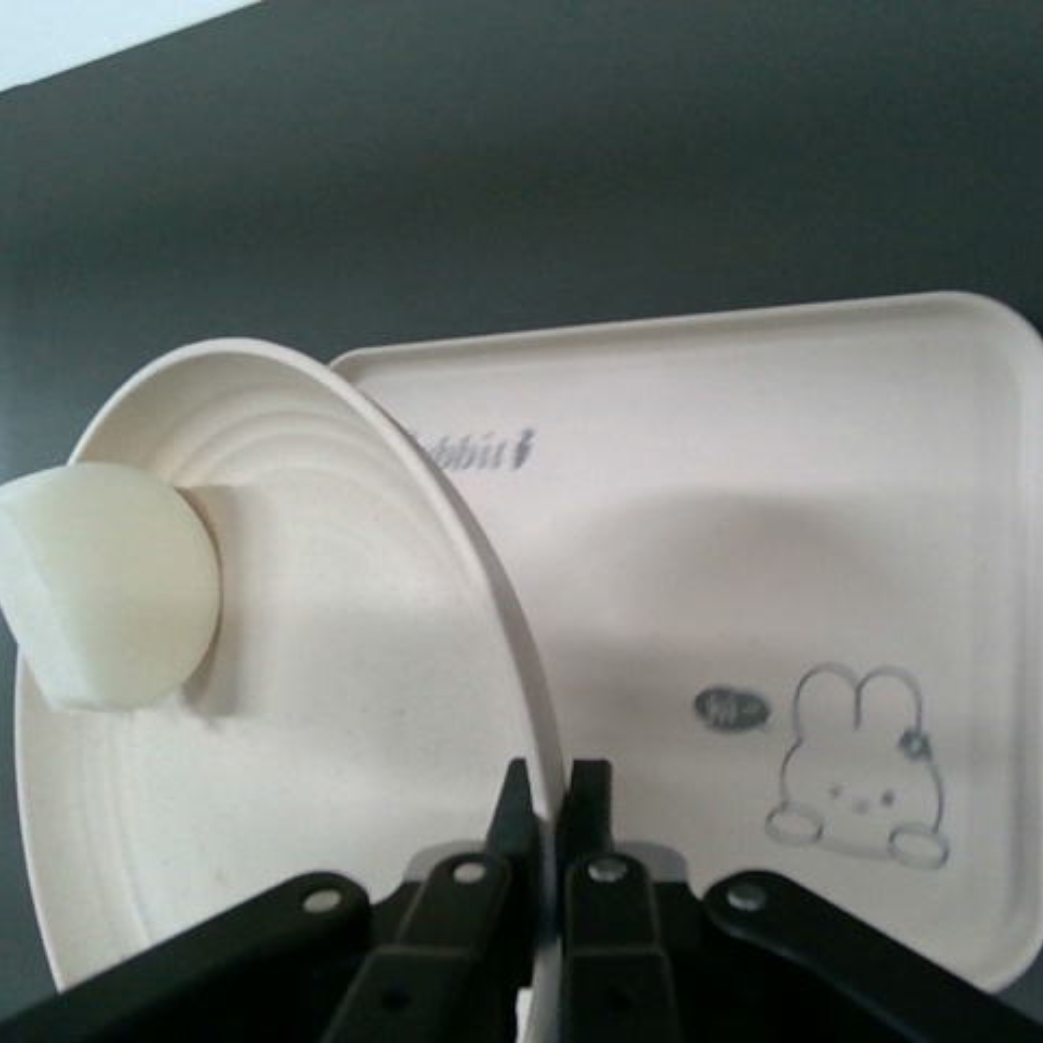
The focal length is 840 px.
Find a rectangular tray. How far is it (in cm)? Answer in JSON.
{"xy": [765, 500], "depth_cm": 29.6}
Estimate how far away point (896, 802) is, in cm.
27.6
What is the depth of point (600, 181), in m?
0.33
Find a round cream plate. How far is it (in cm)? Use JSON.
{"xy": [331, 718], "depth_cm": 20.6}
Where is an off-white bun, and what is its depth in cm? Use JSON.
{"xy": [103, 587], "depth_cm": 19.5}
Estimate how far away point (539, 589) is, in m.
0.34
